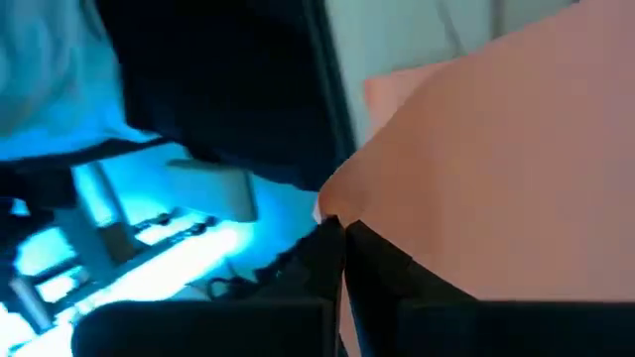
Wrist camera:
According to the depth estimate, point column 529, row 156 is 177 millimeters from the camera.
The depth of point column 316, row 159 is 294 millimeters.
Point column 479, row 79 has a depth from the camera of 178 millimeters.
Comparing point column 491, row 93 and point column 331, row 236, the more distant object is point column 491, row 93.
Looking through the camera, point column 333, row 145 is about 273 millimeters away.
